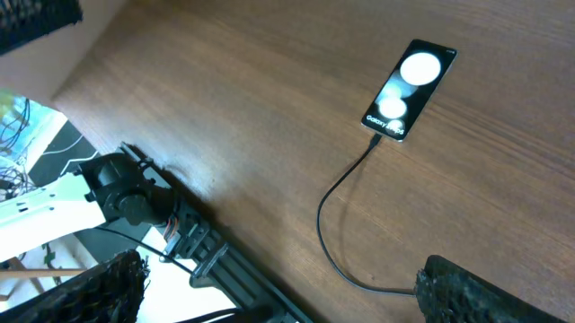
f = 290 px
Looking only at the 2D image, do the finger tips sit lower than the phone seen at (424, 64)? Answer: Yes
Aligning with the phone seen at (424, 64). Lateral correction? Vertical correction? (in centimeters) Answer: Right 21.0 centimetres, up 2.2 centimetres
